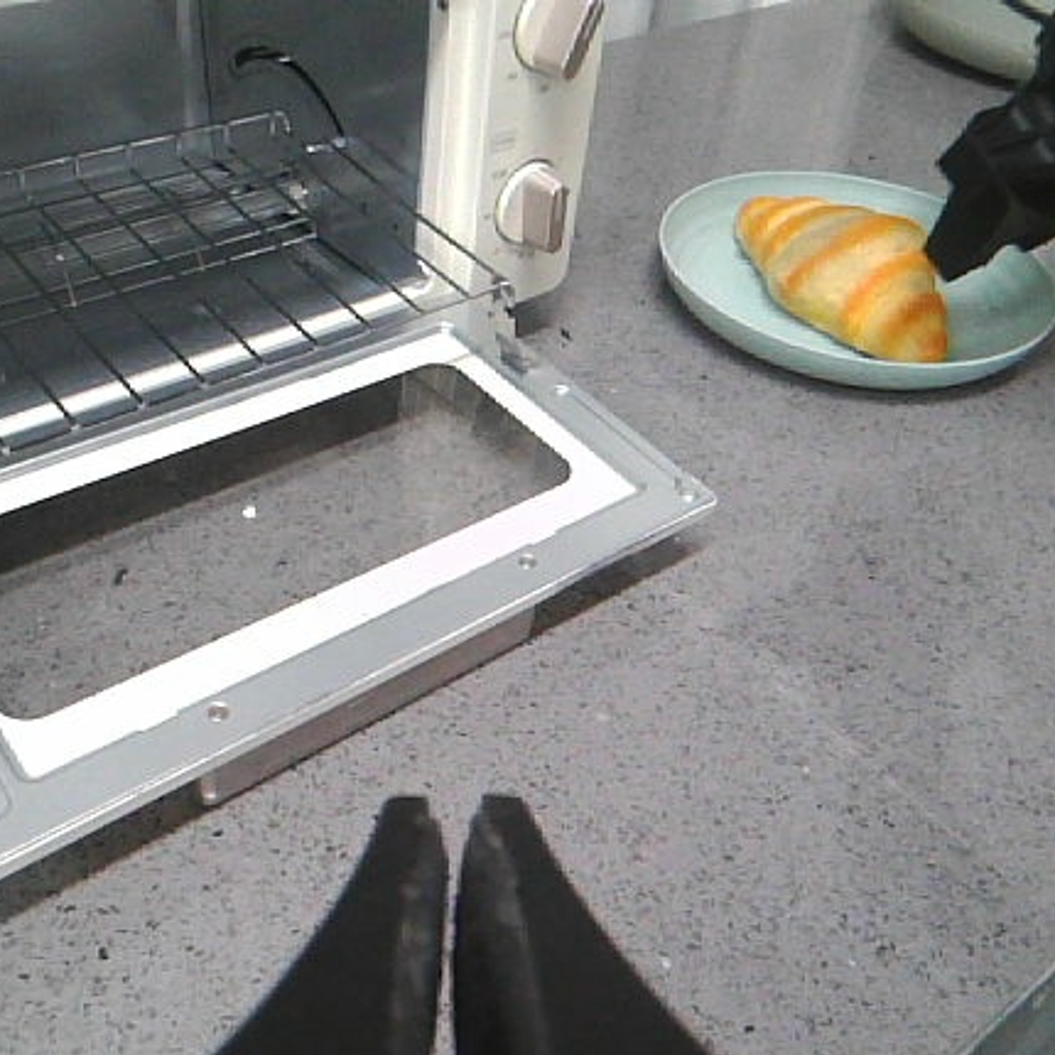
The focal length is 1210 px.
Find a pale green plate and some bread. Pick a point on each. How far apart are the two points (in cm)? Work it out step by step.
Pale green plate: at (1004, 305), depth ≈ 62.4 cm
Bread: at (845, 268), depth ≈ 59.0 cm
Difference across the image ≈ 9.3 cm
Depth difference = 62.4 - 59.0 = 3.4 cm
Straight-line distance = √(difference across the image² + depth difference²) = √(9.3² + 3.4²) = 9.9 cm
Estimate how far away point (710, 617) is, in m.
0.449
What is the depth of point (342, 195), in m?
0.558
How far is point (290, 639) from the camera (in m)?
0.380
